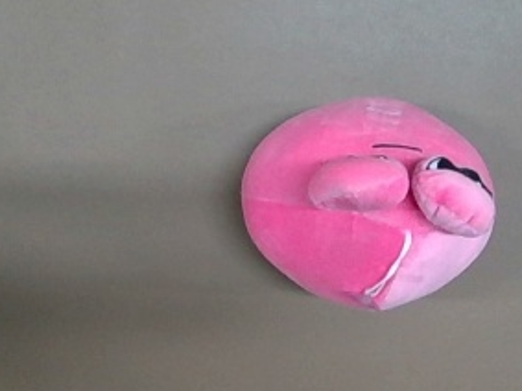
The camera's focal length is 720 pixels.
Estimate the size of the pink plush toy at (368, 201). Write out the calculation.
Actual span ≈ 16.4 cm
Edges: (288, 121), (448, 281)
Span in the image = √((448 − 288)² + (281 − 121)²) = 226 px
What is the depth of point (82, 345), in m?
0.64
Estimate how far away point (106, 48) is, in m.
0.58
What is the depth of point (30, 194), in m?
0.61
